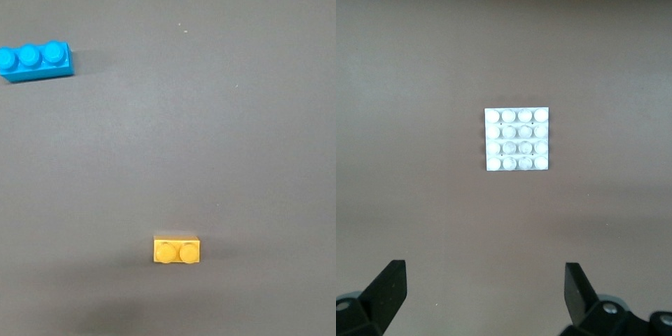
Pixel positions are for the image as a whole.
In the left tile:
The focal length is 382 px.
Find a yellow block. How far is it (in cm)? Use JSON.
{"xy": [178, 251], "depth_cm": 51.5}
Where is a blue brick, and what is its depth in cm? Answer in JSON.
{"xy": [33, 61], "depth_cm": 48.1}
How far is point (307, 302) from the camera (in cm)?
56.2
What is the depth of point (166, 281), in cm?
56.5
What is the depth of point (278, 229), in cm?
54.9
